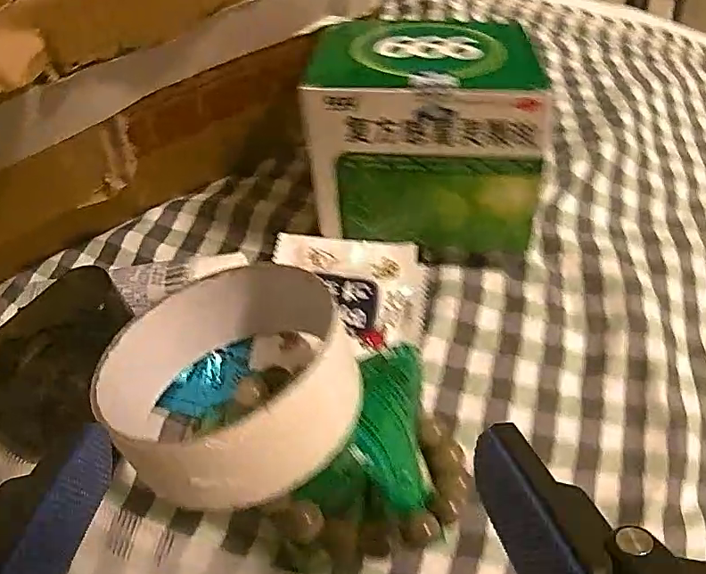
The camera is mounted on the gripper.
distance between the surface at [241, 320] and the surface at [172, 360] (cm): 3
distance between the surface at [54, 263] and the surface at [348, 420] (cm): 17
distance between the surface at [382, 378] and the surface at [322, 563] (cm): 6
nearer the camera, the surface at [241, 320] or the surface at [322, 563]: surface at [322, 563]
